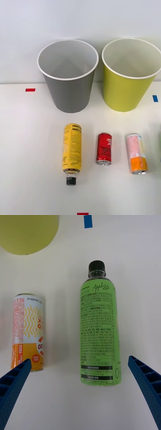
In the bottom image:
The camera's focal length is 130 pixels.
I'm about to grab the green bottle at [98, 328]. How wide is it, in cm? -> It's about 5.9 cm across.
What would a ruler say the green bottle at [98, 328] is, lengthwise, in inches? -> I'd put the green bottle at [98, 328] at 8.0 in.
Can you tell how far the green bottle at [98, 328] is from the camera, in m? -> Close to 0.190 m.
